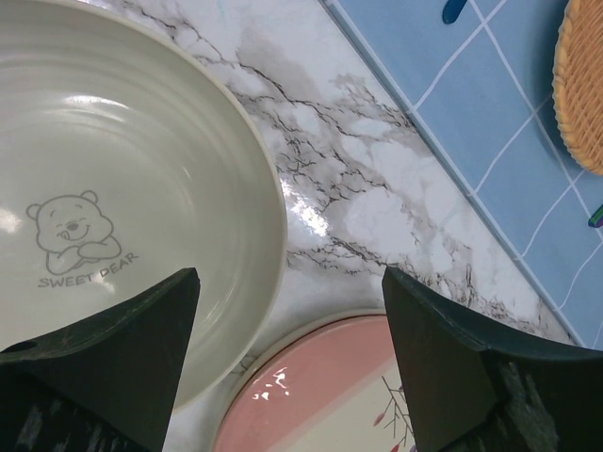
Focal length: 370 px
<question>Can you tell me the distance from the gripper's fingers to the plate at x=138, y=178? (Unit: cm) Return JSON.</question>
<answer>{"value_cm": 9.4}</answer>
